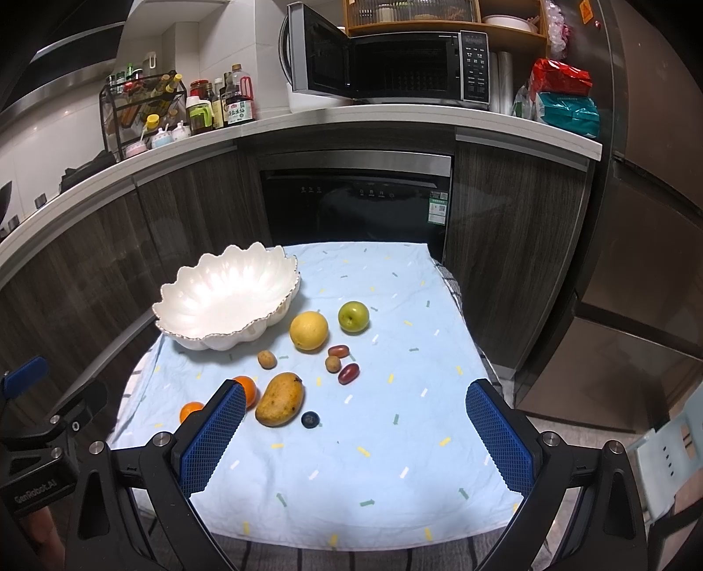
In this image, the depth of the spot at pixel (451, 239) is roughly 0.633 m.
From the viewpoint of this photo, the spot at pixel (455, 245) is 0.636 m away.
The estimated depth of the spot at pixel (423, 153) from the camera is 0.535 m.
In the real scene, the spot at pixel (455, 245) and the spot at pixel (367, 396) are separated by 0.468 m, point to point.
